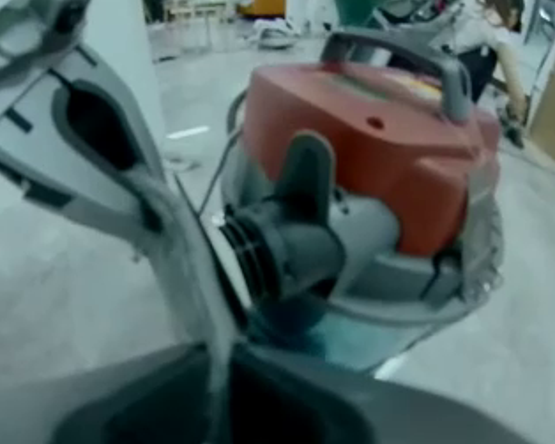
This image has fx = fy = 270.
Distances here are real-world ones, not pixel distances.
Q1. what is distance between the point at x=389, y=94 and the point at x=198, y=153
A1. About 795 millimeters

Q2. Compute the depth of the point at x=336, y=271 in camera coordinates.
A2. About 157 millimeters

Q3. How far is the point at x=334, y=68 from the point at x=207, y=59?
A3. About 2106 millimeters

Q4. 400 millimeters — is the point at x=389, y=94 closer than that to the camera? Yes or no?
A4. Yes

